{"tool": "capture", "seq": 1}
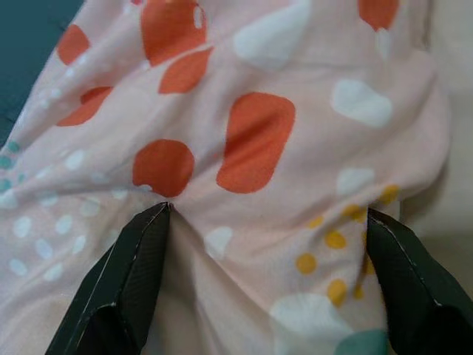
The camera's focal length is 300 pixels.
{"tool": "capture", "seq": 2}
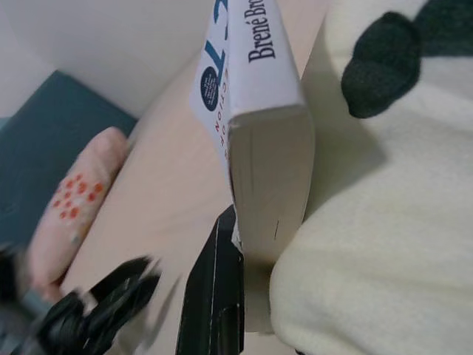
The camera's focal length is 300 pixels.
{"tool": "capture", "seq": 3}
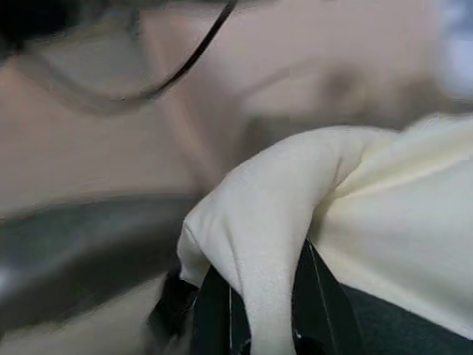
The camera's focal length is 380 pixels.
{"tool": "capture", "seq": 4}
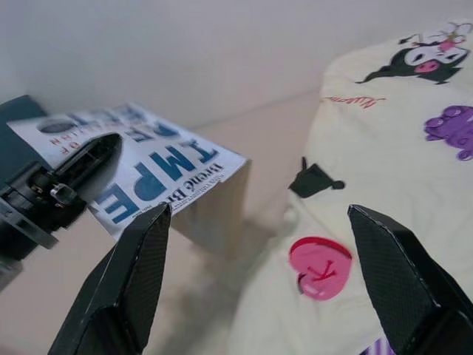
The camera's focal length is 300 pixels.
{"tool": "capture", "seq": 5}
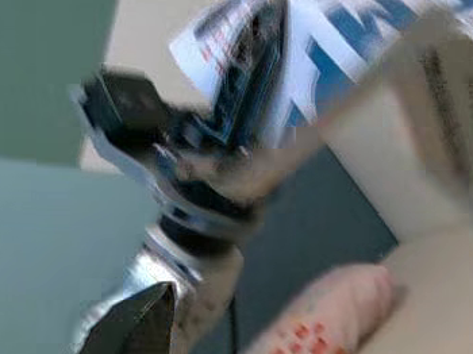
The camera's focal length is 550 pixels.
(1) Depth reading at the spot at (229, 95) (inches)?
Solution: ~9in
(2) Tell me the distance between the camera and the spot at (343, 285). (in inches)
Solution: ~36in
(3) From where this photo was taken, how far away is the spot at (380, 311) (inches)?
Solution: ~35in
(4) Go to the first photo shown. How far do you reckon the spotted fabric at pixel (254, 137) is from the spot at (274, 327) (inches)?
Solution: ~2in
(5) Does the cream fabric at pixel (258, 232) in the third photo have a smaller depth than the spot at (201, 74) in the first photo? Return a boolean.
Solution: True
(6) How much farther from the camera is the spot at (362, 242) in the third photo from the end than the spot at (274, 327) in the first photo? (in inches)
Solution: 1in
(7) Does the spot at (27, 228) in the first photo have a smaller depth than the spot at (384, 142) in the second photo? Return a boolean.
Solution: False
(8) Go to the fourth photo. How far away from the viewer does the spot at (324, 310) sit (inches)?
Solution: ~11in
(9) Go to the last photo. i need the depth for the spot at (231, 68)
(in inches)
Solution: ~9in
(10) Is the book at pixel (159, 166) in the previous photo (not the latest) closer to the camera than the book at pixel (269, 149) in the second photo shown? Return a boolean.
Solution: False
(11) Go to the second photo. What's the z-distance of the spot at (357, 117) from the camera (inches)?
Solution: ~3in
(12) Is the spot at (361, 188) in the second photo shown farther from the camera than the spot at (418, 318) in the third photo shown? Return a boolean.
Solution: False
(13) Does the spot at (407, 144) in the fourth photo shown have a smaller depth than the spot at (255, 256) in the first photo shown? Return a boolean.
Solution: False
